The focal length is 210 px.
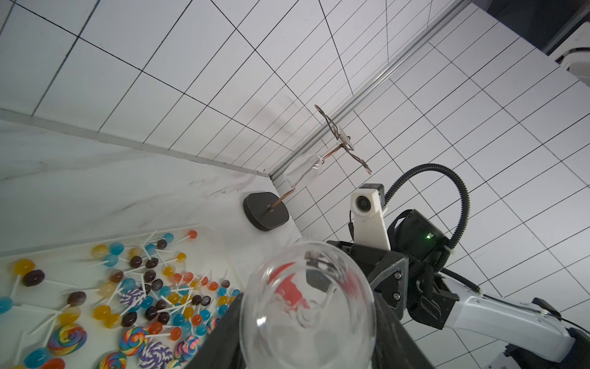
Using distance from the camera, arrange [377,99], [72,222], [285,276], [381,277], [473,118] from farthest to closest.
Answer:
1. [377,99]
2. [473,118]
3. [72,222]
4. [381,277]
5. [285,276]

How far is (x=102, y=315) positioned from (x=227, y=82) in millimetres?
418

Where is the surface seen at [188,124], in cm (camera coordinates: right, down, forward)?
(-27.2, -13.1, 48.0)

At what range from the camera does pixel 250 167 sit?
2.566 feet

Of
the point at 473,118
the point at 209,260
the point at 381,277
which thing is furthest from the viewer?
the point at 473,118

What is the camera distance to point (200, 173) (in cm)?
52.4

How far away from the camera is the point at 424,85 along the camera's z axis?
738mm

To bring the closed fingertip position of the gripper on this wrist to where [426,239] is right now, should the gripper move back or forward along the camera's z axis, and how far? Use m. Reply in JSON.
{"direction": "forward", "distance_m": 0.205}

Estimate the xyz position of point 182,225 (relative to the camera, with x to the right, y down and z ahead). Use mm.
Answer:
(-234, 72, 392)

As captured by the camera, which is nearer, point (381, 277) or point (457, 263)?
point (381, 277)

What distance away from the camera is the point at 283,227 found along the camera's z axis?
714mm

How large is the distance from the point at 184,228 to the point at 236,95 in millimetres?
306

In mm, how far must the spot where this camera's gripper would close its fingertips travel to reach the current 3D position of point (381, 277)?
138

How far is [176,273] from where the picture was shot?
326 mm

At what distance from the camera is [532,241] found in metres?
0.59

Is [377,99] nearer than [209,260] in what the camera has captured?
No

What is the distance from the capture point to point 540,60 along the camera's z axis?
621mm

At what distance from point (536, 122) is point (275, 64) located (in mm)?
770

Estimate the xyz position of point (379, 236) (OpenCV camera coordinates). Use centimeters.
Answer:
(9.6, 6.2, 26.8)

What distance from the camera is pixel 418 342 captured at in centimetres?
69.2

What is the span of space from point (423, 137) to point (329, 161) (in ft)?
1.13

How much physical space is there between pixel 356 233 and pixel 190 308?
0.27 m

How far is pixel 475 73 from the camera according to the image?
0.68 metres

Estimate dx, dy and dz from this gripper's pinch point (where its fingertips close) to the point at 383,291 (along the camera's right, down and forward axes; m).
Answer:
(0.083, 0.056, 0.126)

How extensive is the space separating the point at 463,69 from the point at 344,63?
41.3 cm

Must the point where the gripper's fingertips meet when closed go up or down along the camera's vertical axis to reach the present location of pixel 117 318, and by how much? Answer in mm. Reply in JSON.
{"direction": "down", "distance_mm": 93}

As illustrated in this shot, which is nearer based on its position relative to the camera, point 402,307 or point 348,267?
point 348,267
